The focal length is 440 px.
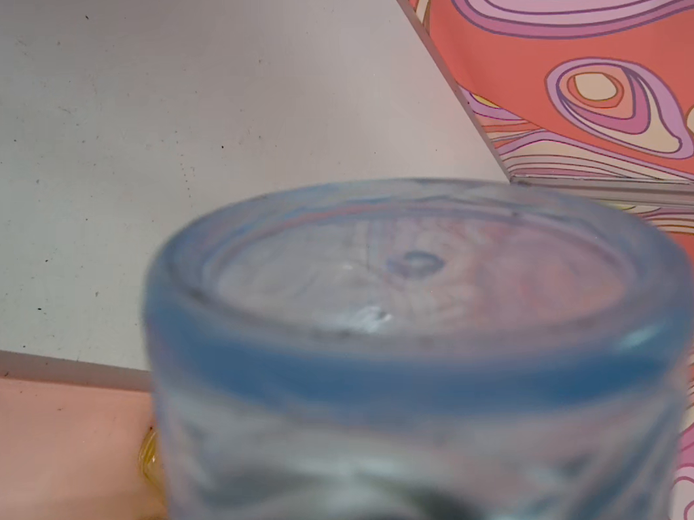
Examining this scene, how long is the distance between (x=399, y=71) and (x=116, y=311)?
1.230 feet

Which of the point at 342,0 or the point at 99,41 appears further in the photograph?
the point at 342,0

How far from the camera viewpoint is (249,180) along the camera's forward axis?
1.244ft

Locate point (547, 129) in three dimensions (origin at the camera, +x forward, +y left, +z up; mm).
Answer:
(686, -331, 201)

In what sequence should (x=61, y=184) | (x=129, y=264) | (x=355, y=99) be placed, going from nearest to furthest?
(x=61, y=184) → (x=129, y=264) → (x=355, y=99)

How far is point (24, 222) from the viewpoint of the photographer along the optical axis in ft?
0.899

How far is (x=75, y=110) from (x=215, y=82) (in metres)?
0.096

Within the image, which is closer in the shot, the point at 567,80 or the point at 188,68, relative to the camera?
the point at 188,68

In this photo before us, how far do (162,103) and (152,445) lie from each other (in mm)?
224

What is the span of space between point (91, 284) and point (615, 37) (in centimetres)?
57.2

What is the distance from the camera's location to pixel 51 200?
282 millimetres

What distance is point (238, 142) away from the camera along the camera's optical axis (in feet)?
1.207

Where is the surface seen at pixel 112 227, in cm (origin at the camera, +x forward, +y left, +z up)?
(30.7, 14.4, 1.9)

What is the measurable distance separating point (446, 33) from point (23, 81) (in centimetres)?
47.1

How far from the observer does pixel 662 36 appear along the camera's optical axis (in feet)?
1.509

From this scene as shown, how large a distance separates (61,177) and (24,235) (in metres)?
0.036

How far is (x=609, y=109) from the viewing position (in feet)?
1.958

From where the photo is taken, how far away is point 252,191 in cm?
38.1

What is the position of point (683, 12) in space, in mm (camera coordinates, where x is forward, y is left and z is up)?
(425, -359, 247)

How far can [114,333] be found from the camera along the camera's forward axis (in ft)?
1.032

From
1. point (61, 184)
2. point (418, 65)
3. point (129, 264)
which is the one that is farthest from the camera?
point (418, 65)

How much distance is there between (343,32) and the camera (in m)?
0.440

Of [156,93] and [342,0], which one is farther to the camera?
[342,0]
